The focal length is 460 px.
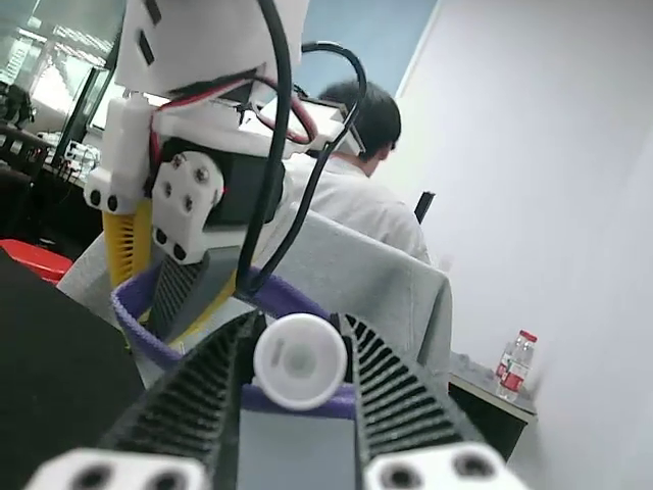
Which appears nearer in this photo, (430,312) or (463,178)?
(430,312)

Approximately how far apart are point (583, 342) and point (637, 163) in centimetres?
79.7

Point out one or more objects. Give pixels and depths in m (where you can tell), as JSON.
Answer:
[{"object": "desk", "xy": [491, 394], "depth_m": 1.515}, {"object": "plain white wall", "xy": [551, 153], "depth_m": 2.036}, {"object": "water bottle", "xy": [514, 365]}]

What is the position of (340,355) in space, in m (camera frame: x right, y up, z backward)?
(0.005, -0.028, -0.113)

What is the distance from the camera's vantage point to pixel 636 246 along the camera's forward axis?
1700 mm

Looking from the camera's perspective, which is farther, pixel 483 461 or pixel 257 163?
pixel 257 163

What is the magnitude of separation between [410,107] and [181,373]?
90.66 inches

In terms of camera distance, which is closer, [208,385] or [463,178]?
[208,385]

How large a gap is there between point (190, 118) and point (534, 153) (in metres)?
2.17

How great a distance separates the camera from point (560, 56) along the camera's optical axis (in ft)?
6.87

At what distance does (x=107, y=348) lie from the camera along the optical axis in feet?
1.54

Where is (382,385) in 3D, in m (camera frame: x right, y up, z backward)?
(0.013, -0.030, -0.096)

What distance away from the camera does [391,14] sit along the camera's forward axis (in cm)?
234.9

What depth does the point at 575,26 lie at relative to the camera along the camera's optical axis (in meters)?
2.10

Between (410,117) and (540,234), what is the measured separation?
79.9cm

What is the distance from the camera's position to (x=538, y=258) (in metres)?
1.96

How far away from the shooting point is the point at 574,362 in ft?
5.52

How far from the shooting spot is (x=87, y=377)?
402 millimetres
